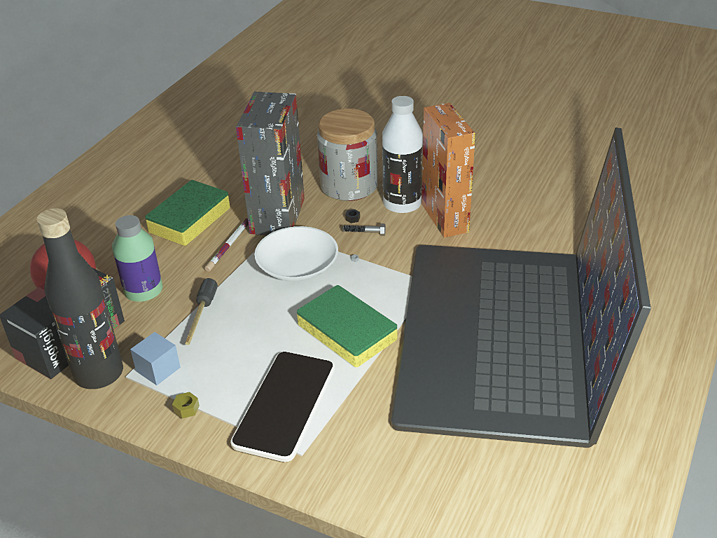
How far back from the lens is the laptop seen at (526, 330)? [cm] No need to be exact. 111 centimetres.
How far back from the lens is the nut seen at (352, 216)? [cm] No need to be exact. 130 centimetres.
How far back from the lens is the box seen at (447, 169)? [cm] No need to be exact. 120 centimetres.
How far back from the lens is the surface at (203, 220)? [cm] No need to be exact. 129 centimetres.
